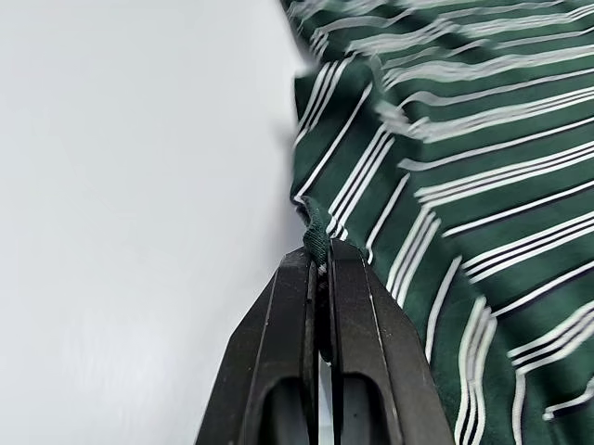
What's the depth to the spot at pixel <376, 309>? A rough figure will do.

That's 6 cm.

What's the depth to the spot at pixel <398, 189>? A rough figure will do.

That's 16 cm.

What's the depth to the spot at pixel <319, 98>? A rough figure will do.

That's 16 cm.

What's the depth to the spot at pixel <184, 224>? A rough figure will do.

That's 14 cm.

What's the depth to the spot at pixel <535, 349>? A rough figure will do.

That's 13 cm.

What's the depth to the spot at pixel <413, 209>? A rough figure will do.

That's 15 cm.

